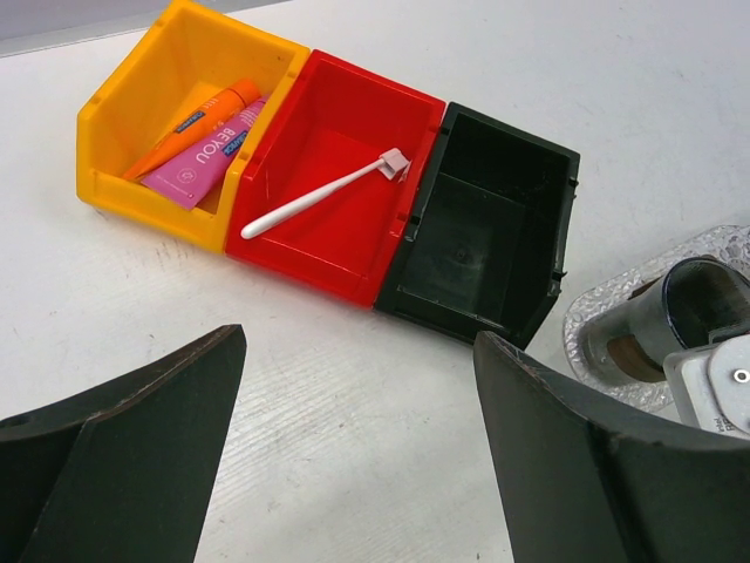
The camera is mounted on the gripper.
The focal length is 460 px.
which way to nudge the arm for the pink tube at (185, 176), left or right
Relative to my fingers, the pink tube at (185, 176) is on my left.
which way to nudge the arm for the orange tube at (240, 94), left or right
Relative to my fingers, the orange tube at (240, 94) is on my left.
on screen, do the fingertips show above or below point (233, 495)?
The fingertips appear above point (233, 495) in the photo.
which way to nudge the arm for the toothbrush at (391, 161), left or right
Relative to my fingers, the toothbrush at (391, 161) is on my right.
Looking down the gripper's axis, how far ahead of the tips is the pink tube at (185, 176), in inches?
The pink tube at (185, 176) lies ahead of the gripper tips, along the gripper axis, by 8.2in.
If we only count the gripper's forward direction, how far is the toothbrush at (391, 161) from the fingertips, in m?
The along-axis distance from the fingertips to the toothbrush at (391, 161) works out to 0.278m.
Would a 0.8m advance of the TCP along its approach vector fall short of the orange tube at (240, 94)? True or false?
false
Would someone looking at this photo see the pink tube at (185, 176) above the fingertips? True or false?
True.
